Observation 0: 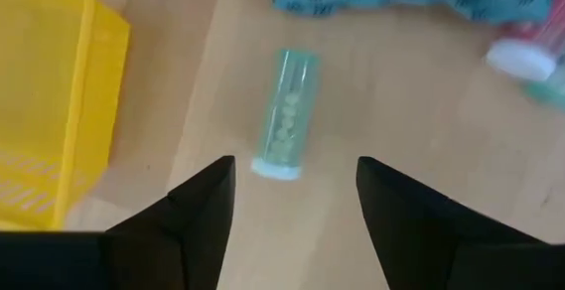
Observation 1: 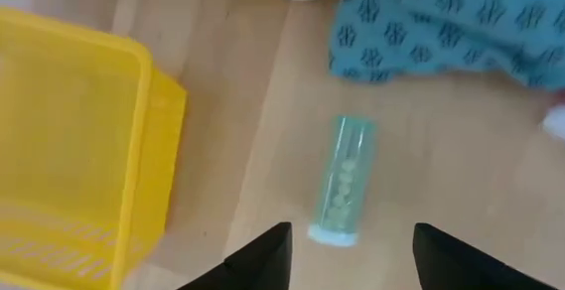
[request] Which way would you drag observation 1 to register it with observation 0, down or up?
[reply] Up
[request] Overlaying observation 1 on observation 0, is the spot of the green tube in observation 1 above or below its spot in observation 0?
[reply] Below
